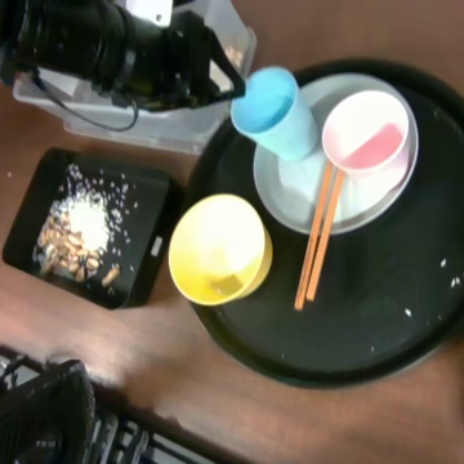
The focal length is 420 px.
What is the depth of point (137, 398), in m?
0.501
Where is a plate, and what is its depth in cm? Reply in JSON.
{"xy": [286, 179], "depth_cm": 49.0}
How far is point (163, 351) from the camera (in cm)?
50.3
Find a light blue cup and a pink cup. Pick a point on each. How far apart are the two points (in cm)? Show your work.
Light blue cup: pixel (284, 133), depth ≈ 42.0 cm
Pink cup: pixel (366, 121), depth ≈ 40.4 cm
Gap in the image plane ≈ 8.0 cm
Depth gap = 42.0 - 40.4 = 1.6 cm
Distance = √(gap in the image plane² + depth gap²) = √(8.0² + 1.6²) = 8.2 cm
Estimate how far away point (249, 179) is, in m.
0.514
